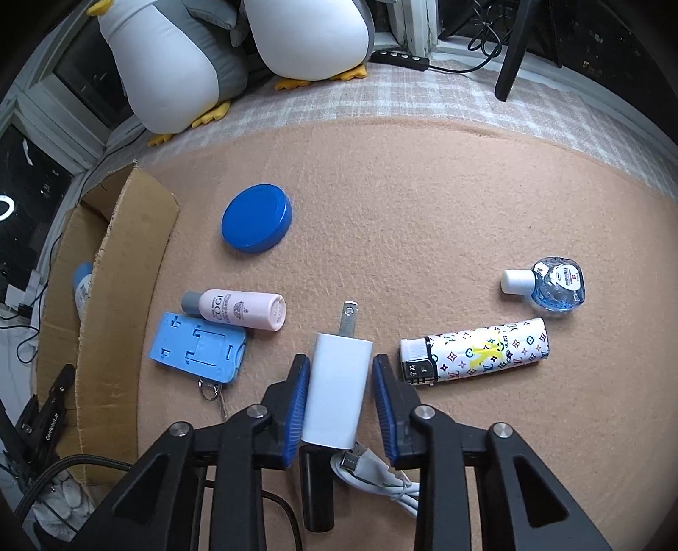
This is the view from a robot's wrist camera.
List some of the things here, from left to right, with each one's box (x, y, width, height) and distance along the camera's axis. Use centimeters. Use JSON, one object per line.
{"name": "blue plastic case", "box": [149, 312, 98, 72], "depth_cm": 14.5}
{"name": "pink bottle", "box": [181, 289, 105, 42], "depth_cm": 13.0}
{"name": "blue round lid", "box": [221, 184, 71, 69], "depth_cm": 15.7}
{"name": "black cylindrical tube", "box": [299, 445, 37, 87], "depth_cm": 10.8}
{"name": "white usb cable", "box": [331, 442, 89, 75], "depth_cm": 9.9}
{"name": "colorful patterned lighter", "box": [400, 318, 149, 67], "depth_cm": 11.7}
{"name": "blue bottle", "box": [501, 256, 84, 56], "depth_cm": 10.6}

